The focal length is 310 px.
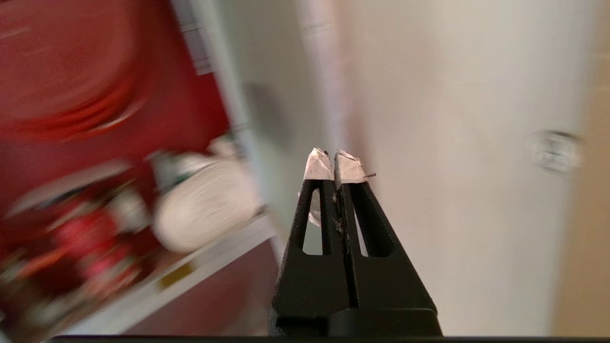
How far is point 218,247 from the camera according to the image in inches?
31.87

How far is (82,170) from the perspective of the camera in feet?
2.387

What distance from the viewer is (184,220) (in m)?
0.779

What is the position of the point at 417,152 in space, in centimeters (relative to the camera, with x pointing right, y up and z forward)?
(18.2, 3.5, 50.4)

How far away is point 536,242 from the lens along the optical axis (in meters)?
0.416

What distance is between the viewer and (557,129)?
0.348 metres

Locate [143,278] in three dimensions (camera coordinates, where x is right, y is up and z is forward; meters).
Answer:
(-0.387, -0.249, 0.724)

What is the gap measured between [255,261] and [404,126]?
0.598 m

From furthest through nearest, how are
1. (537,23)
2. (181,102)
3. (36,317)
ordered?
(181,102), (36,317), (537,23)

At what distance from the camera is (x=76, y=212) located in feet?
2.157

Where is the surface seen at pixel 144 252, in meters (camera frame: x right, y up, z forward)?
(-0.412, -0.200, 0.777)

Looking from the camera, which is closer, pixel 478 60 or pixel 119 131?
pixel 478 60

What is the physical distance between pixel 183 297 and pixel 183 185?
0.286m

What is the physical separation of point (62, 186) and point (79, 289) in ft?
0.787

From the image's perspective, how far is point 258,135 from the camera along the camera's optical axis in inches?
30.41

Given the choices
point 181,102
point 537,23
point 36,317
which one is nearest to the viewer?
point 537,23

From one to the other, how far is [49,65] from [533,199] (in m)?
0.811

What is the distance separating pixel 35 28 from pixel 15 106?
14.2cm

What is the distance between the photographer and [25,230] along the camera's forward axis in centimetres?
66.1

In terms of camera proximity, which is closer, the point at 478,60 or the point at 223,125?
the point at 478,60

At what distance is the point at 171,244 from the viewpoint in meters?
0.763

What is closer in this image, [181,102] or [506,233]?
[506,233]

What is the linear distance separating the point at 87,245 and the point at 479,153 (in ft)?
2.572
